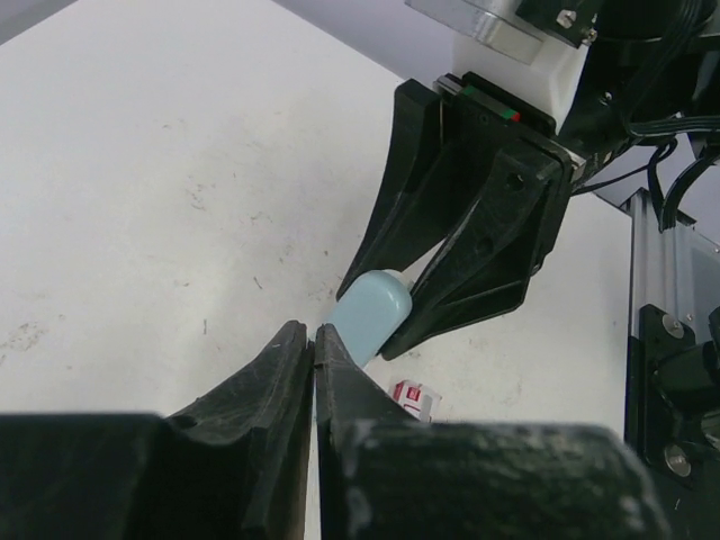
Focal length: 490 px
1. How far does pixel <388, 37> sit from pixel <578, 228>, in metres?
Looks like 0.352 metres.
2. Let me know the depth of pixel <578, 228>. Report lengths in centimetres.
About 62.1 centimetres from the camera.
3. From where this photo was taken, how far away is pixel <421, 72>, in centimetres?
Approximately 68.0 centimetres.
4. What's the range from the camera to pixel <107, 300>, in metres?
Maybe 0.357 metres.
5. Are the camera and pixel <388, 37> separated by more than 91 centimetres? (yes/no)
no
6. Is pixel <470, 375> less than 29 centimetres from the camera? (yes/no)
no
